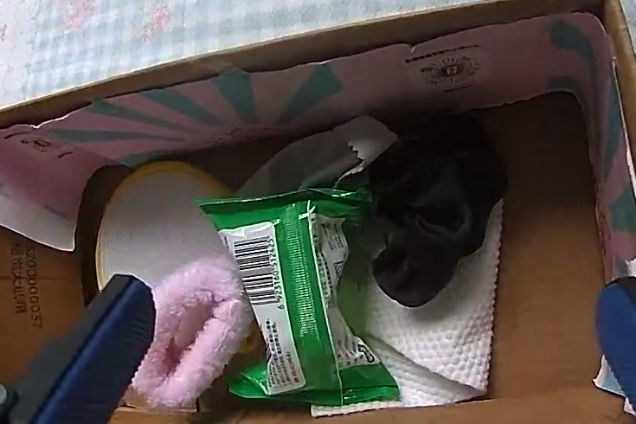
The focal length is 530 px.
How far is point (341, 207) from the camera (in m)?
0.215
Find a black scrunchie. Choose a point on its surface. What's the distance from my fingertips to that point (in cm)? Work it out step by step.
Where the fingertips would meet: pixel (375, 279), depth ≈ 12.9 cm
Black scrunchie: pixel (439, 183), depth ≈ 20.2 cm
Ahead = object depth − fingertip depth = 20.2 − 12.9 = 7.3 cm
Right of the fingertips ≈ 2.5 cm
Down from the fingertips ≈ -1.8 cm
Straight-line distance = √(ahead² + right² + down²) = √(7.3² + 2.5² + (-1.8)²) = 7.9 cm
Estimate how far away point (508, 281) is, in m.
0.227
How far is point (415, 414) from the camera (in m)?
0.209
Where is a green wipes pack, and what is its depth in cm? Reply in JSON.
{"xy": [290, 249], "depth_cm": 20.8}
